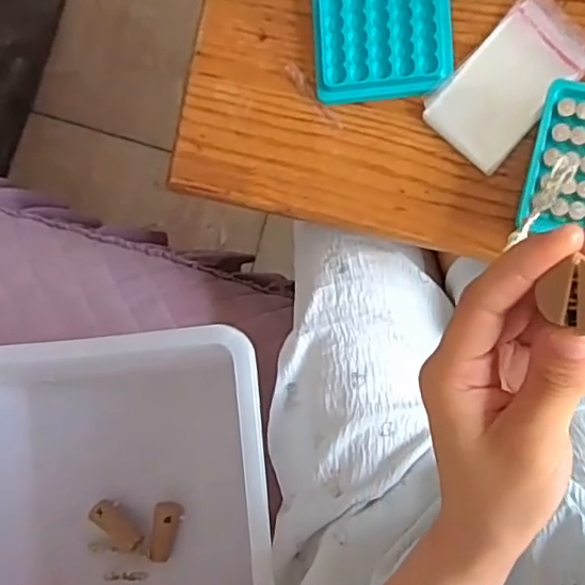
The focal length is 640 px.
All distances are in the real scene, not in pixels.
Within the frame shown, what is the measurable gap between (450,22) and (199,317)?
317 mm

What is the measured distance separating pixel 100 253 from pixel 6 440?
192mm

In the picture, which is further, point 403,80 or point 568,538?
point 403,80

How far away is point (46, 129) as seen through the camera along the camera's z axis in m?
1.16

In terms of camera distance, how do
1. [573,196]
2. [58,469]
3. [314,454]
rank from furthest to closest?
1. [58,469]
2. [314,454]
3. [573,196]

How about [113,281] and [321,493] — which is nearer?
[321,493]

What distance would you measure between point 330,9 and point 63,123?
0.81 metres

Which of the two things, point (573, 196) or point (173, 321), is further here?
point (173, 321)

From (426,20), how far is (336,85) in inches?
2.92

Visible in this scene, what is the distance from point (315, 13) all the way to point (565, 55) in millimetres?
174

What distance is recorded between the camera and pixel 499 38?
451mm

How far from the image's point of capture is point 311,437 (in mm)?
496

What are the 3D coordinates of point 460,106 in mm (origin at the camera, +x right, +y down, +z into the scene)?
(118, -127, 454)

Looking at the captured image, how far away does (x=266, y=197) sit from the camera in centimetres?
48.9

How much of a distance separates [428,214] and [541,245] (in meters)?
0.28

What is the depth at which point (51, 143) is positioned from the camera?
1163 mm

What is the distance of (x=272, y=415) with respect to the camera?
0.54 m

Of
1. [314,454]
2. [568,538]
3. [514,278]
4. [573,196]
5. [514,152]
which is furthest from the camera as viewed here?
[314,454]

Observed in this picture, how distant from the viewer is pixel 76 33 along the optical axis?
45.52 inches

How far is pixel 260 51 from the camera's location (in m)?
0.50

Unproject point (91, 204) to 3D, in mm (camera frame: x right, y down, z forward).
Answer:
(-334, -140, 1167)

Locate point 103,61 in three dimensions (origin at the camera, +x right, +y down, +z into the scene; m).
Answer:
(-0.302, -0.370, 1.171)

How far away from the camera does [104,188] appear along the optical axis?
1.18 metres
